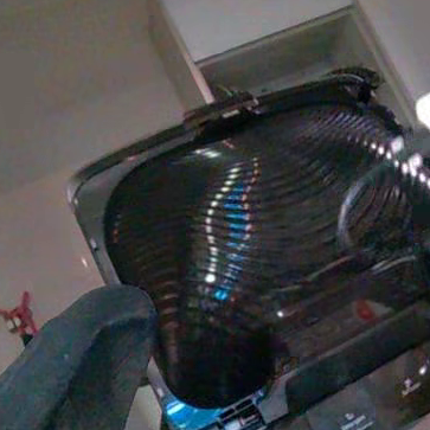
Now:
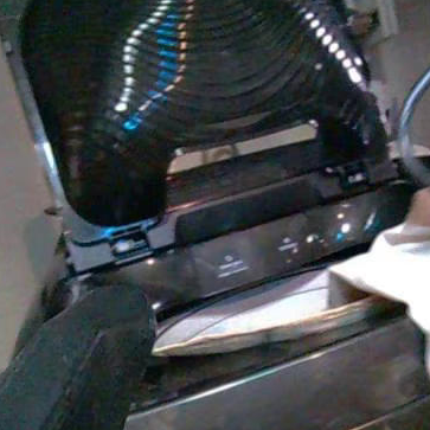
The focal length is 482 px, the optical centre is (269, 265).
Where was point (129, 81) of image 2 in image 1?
[214, 250]
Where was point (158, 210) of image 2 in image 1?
[266, 378]
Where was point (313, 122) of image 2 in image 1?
[409, 251]
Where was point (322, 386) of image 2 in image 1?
out of view
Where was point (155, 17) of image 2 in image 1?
[228, 185]
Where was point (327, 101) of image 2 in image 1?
[418, 225]
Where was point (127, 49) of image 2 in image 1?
[207, 220]
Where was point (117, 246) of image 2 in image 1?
[228, 429]
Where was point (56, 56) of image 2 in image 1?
[139, 243]
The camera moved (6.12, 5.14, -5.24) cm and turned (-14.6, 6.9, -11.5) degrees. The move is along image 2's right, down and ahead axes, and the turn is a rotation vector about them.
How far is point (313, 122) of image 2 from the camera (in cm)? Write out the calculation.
Match in image 1: (409, 251)
Lens distortion: small
Without the rotation = (409, 251) rotated by (14.6, -6.9, 11.5) degrees = (364, 150)
Disparity in x = 364 - 313 = 51 px
Pixels from centre = 364 - 269 = 95 px
Depth = (focal length · move right - pixels from centre · move ahead) / disparity = (482 · 6.12 - 95 · (-5.24)) / 51 = (2949.84 - (-497.8)) / 51 = 3447.64 / 51 = 67.6 cm
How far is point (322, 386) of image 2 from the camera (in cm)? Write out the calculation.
Match in image 1: out of view, so can't triangulate
Depth by eye ≈ 28.8 cm
